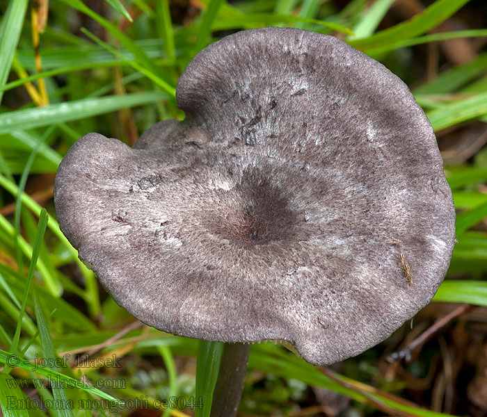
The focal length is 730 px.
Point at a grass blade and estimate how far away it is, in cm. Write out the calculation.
Position in the image: (30, 276)
Endpoints: (8, 371), (45, 211)
Size in the image = √((45 − 8)² + (371 − 211)²) = 164 px
Actual size ≈ 1.8 cm
Depth = focal length × actual size ÷ size in the image = 730 × 1.8 ÷ 164 = 8.0 cm
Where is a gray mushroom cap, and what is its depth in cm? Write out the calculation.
Position in the image: (268, 200)
Endpoints: (57, 214), (449, 189)
Size in the image = √((449 − 57)² + (214 − 189)²) = 393 px
Actual size ≈ 4.2 cm
Depth = focal length × actual size ÷ size in the image = 730 × 4.2 ÷ 393 = 7.8 cm
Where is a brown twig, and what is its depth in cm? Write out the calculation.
Position in the image: (429, 333)
Endpoints: (389, 361), (468, 304)
Size in the image = √((468 − 389)² + (361 − 304)²) = 97 px
Actual size ≈ 1.4 cm
Depth = focal length × actual size ÷ size in the image = 730 × 1.4 ÷ 97 = 10.5 cm
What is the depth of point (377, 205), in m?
0.077
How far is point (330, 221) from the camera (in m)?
0.078
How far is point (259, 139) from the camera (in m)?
0.083
